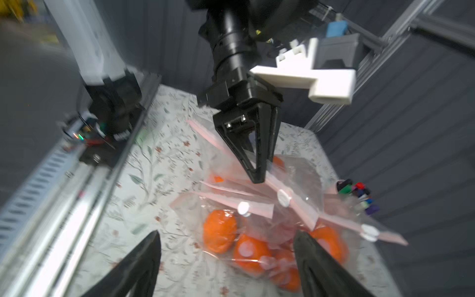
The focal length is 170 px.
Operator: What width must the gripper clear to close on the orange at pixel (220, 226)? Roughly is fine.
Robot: about 6 centimeters
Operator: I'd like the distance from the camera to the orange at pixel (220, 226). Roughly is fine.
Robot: about 32 centimeters
